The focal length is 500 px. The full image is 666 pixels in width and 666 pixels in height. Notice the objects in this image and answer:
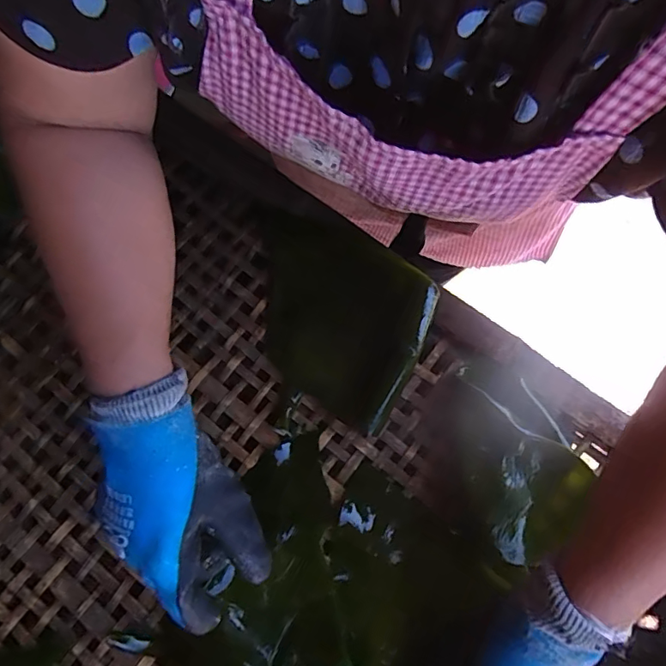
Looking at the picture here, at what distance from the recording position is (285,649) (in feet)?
1.335

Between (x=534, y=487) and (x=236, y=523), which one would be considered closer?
(x=236, y=523)

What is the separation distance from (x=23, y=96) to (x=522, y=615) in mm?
440

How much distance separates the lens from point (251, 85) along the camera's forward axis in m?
0.279

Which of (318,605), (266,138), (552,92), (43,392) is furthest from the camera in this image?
(43,392)

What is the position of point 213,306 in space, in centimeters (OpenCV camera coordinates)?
(-11.7, -2.7, 48.6)

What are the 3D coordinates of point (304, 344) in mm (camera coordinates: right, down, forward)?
(-27, 10, 464)

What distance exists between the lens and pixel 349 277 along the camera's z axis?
469mm

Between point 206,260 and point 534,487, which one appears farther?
point 206,260

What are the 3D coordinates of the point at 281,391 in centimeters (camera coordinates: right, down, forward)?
(-4.6, 5.3, 45.8)

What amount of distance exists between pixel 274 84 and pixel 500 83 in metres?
0.119

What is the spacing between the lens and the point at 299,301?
0.470 metres

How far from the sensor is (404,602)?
16.11 inches

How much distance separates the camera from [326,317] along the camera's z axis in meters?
0.466

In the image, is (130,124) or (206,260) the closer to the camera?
(130,124)

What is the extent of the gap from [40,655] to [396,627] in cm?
29.2

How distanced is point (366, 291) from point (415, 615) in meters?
0.274

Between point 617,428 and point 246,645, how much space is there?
1.170 ft

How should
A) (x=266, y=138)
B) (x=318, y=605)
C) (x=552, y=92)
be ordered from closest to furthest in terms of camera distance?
(x=552, y=92)
(x=266, y=138)
(x=318, y=605)

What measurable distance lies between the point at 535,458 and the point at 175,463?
302mm

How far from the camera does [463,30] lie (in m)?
0.206

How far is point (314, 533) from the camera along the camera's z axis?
1.408 feet

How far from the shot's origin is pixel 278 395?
1.501 feet
